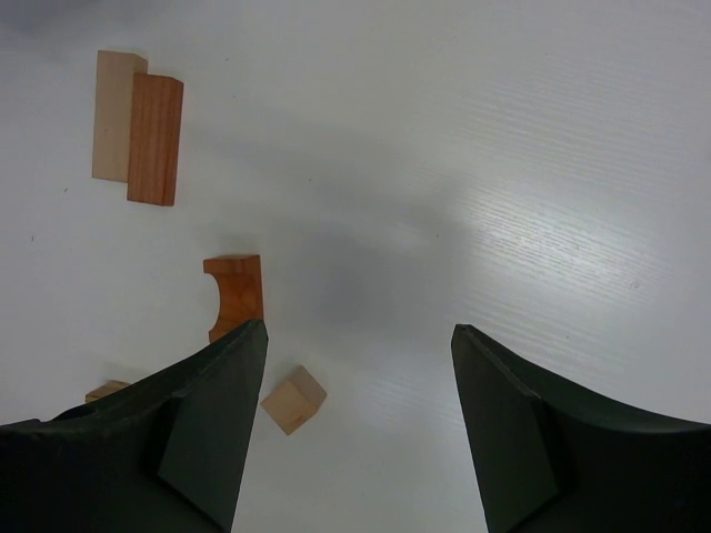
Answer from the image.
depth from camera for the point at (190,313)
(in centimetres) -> The camera sees the point at (190,313) at a depth of 33.3 centimetres.
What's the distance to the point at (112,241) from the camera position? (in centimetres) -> In camera coordinates, the point at (112,241) has a depth of 33.7 centimetres.
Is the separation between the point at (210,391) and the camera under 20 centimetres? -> Yes
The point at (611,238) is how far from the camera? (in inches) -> Relative to the camera, the point at (611,238) sits at a depth of 10.9 inches.
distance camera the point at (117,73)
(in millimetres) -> Relative to the camera, the point at (117,73) sits at a depth of 303 millimetres.
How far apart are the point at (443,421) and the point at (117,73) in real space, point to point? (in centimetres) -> Taking depth into account, the point at (443,421) and the point at (117,73) are 33.7 centimetres apart.
